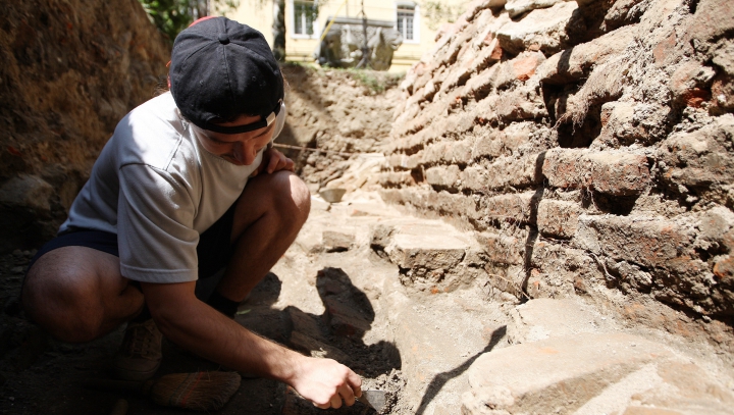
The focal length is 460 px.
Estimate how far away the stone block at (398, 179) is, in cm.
410.9
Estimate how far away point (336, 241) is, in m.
3.076
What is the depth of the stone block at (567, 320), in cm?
138.2
